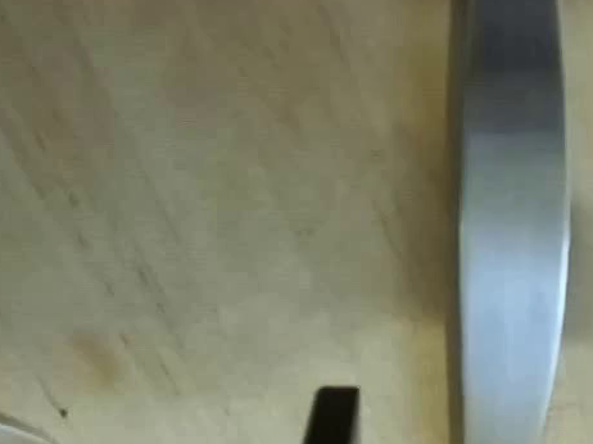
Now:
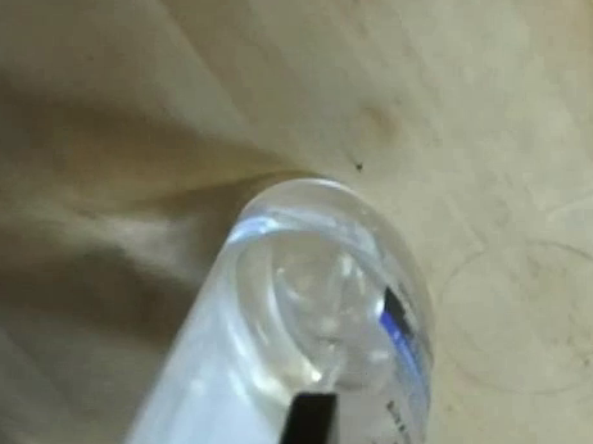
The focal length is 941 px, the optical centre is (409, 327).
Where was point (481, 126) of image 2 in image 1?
[240, 384]
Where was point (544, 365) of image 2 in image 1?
out of view
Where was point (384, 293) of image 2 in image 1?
out of view
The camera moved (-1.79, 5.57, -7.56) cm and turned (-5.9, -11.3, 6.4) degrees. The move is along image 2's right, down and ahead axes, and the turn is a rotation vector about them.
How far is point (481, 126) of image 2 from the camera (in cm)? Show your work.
Match in image 1: (240, 384)
Lens distortion: small
Corrected for the turn = (240, 384) rotated by (5.9, 11.3, -6.4) degrees = (429, 295)
Shift in y = 295 - 126 = 169 px
Pixels from centre = 295 - 327 = -32 px
Depth = (focal length · move down - pixels from centre · move ahead) / shift = (941 · 5.57 - (-32) · (-7.56)) / 169 = (5241.37 - 241.92) / 169 = 4999.45 / 169 = 29.6 cm
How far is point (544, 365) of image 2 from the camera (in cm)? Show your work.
Match in image 1: out of view, so can't triangulate
Depth by eye ≈ 34.8 cm
